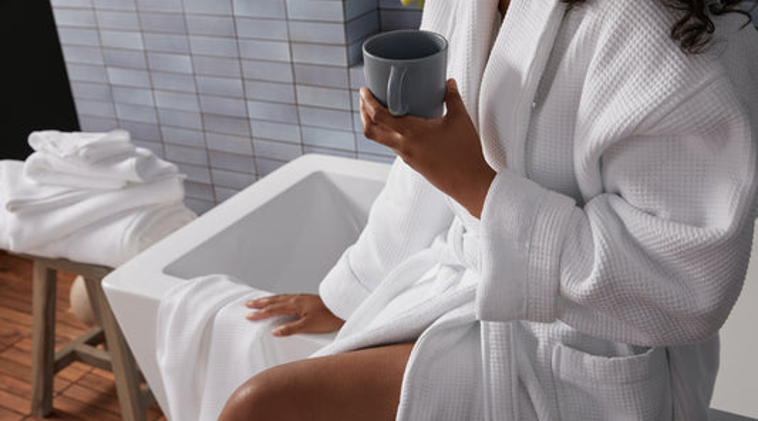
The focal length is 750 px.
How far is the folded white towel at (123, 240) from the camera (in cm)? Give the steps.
Edge pixels: (42, 256), (183, 204)
Physical span ≈ 32.2 cm
Apparent span = sqrt((183 - 42)^2 + (256 - 204)^2) = 150 px
Distance from the camera = focal length * physical span / apparent span = 750 * 32.2 / 150 = 161.0 cm
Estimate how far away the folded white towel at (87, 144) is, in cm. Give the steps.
Edge pixels: (29, 146), (134, 145)
Physical span ≈ 23.3 cm
Apparent span = sqrt((134 - 29)^2 + (146 - 145)^2) = 105 px
Distance from the camera = focal length * physical span / apparent span = 750 * 23.3 / 105 = 166.4 cm
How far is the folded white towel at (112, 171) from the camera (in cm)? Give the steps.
Edge pixels: (23, 173), (176, 167)
Physical span ≈ 33.8 cm
Apparent span = sqrt((176 - 23)^2 + (173 - 167)^2) = 153 px
Distance from the camera = focal length * physical span / apparent span = 750 * 33.8 / 153 = 165.7 cm
